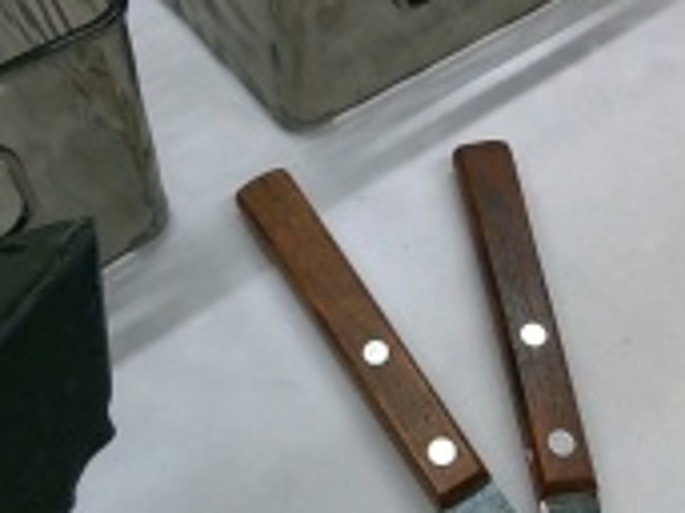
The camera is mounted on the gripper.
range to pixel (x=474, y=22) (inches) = 10.2
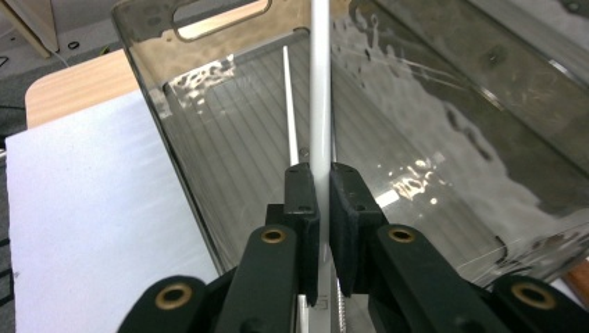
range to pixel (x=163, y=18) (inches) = 8.8
